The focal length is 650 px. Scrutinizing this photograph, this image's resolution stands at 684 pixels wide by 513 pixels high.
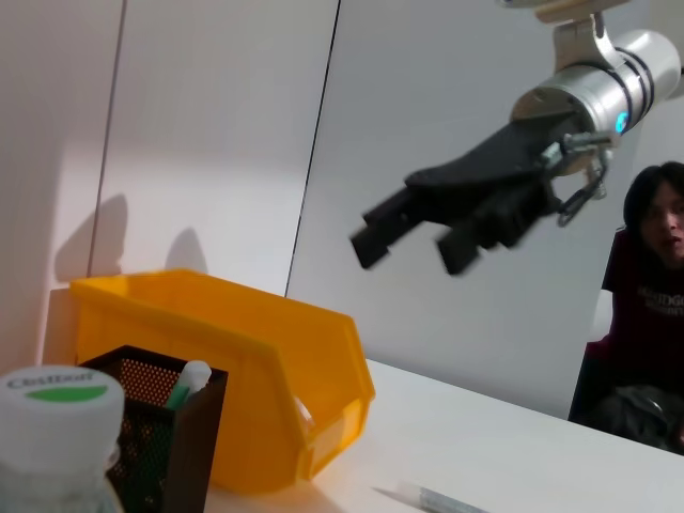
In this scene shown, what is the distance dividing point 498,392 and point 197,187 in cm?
46.6

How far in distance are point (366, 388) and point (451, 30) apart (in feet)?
1.597

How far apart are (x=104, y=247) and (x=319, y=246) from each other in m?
0.390

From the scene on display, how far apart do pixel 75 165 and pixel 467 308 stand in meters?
0.523

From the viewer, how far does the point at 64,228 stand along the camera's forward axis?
498 mm

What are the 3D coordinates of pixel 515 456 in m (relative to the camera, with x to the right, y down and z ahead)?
(0.179, 0.195, 0.649)

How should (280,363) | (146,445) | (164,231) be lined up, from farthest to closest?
(164,231), (280,363), (146,445)

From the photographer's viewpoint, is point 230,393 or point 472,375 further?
point 472,375

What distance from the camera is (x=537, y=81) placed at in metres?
0.789

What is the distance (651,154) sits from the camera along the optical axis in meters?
2.249

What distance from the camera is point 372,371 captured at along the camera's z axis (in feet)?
2.717

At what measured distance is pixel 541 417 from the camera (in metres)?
0.785

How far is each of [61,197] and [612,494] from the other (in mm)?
543

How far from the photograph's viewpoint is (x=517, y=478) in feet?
1.971

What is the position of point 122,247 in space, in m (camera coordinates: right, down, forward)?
(-0.183, -0.010, 0.565)

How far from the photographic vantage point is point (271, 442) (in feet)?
1.474

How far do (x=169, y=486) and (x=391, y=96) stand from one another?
620 millimetres

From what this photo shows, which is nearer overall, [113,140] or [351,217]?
[113,140]

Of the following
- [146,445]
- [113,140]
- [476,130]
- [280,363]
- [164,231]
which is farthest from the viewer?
[476,130]

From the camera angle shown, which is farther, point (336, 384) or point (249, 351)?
point (336, 384)

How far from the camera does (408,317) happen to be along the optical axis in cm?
86.7

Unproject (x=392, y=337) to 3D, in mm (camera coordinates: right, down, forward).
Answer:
(78, 105, 877)

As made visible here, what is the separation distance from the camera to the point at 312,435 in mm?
450
